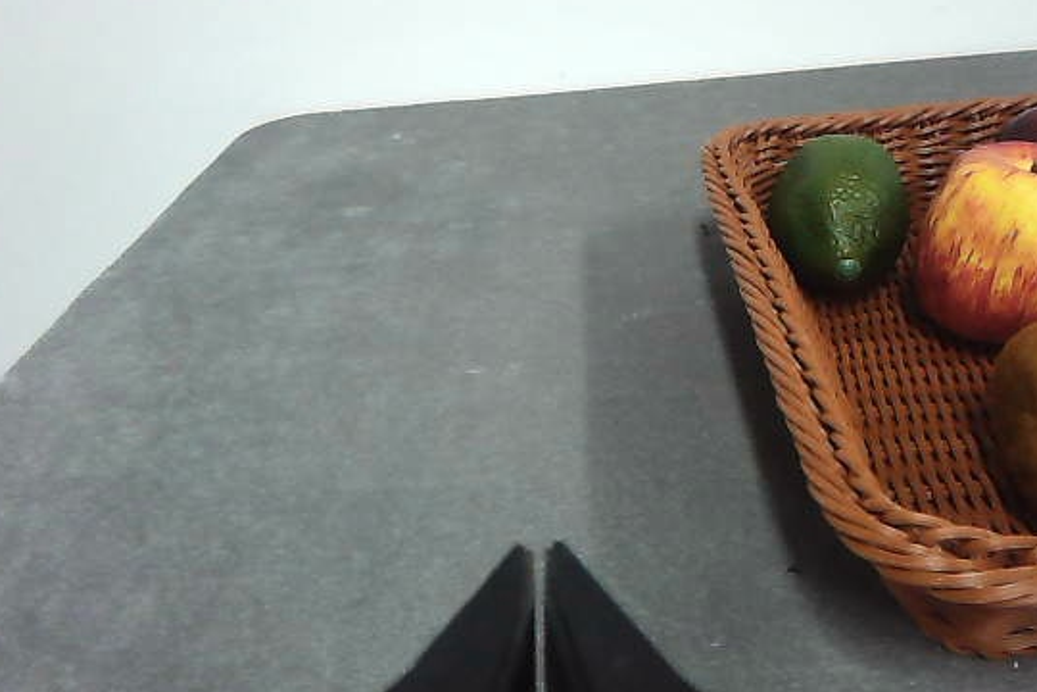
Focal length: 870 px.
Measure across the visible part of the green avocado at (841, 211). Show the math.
Physical size ≈ 6.9 cm
Edges: (804, 145), (880, 281)
Size in the image = √((880 − 804)² + (281 − 145)²) = 156 px
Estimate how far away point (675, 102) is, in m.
0.663
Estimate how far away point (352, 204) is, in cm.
54.8
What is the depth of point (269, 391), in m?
0.376
